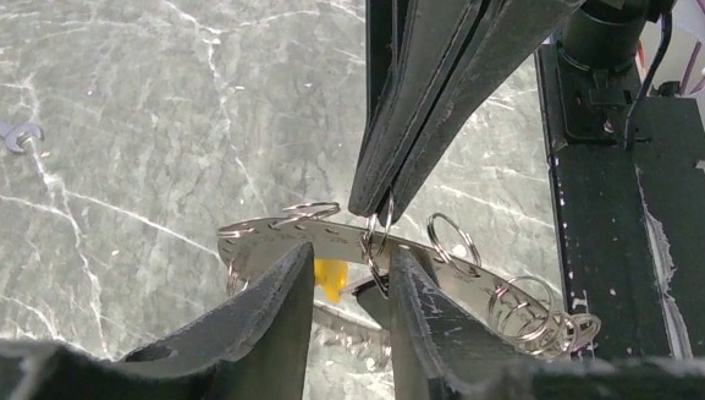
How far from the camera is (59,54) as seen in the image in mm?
565

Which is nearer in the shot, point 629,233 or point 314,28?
point 629,233

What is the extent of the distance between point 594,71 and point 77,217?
462 millimetres

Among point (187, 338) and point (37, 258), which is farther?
point (37, 258)

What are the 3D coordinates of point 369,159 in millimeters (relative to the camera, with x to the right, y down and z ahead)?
(5, -11, 143)

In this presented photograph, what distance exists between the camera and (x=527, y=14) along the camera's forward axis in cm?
11.4

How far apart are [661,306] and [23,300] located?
0.47 meters

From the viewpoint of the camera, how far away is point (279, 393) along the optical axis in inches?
3.74

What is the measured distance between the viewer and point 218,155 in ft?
1.54

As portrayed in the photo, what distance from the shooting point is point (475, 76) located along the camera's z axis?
12.4cm

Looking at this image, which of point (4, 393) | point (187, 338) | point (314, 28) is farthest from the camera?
point (314, 28)

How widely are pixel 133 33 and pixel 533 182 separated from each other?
0.44 m

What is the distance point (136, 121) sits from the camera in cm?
50.2

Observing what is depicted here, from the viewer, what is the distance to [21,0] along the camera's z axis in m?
0.62

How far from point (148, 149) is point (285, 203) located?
0.15 m

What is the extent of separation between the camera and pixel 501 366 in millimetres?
69

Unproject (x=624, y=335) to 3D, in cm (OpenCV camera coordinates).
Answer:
(18.4, 9.2, 34.9)

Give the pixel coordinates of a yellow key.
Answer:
(330,275)
